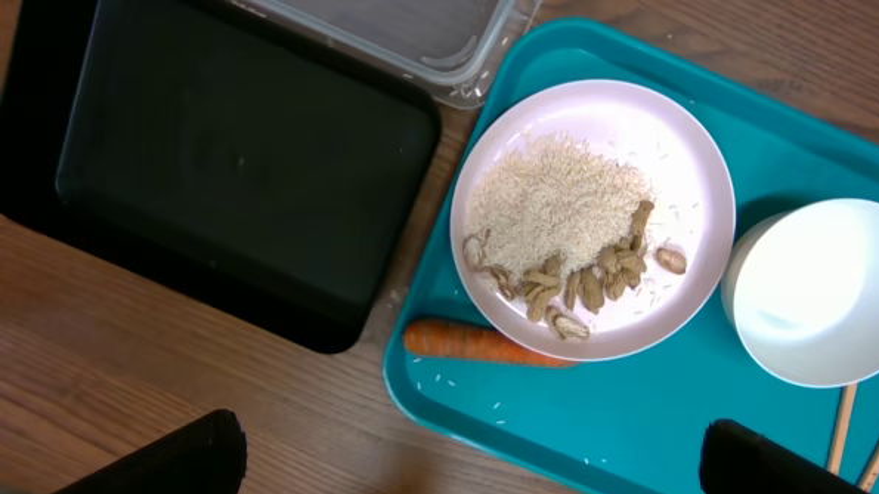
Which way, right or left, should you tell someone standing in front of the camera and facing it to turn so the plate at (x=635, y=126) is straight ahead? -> Left
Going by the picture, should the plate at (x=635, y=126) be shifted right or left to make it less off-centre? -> Left
